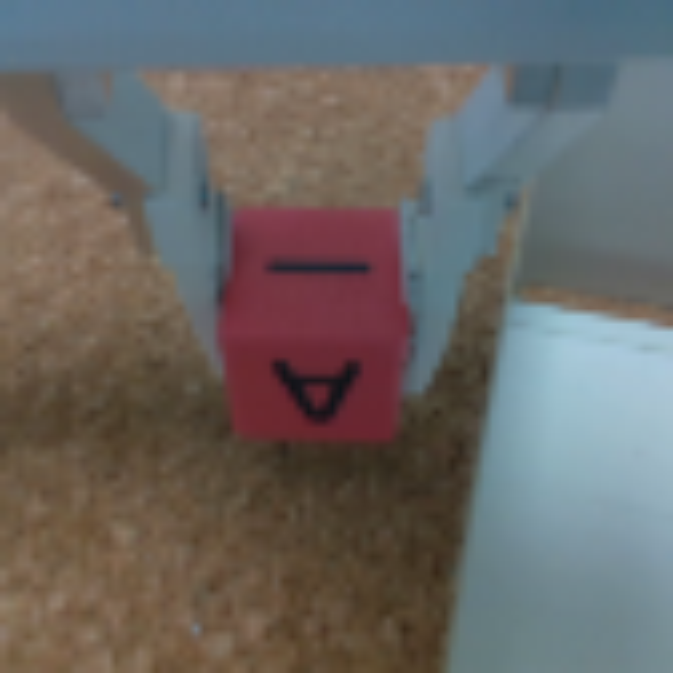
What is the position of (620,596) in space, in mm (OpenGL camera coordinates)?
(99, -93, -304)

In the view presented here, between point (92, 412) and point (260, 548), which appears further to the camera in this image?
point (92, 412)

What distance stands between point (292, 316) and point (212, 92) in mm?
131

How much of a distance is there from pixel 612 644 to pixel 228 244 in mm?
207

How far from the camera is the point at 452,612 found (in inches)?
7.05

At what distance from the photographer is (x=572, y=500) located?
32.5 cm

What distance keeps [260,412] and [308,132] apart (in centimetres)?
10.8

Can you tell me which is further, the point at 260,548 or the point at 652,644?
the point at 652,644

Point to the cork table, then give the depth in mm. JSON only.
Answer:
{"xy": [100, 500], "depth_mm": 193}

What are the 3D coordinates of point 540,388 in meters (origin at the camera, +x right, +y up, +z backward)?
(0.081, -0.021, -0.351)

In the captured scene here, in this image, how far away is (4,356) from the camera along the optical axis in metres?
0.22

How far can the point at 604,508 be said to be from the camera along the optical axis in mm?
324

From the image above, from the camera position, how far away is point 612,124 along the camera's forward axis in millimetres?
417

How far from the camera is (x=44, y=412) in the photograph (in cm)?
20.7

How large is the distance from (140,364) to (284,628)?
0.08 meters

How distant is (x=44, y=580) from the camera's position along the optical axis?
18.2 centimetres

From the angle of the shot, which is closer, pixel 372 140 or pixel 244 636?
pixel 244 636

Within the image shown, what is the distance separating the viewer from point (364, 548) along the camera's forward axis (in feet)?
0.61
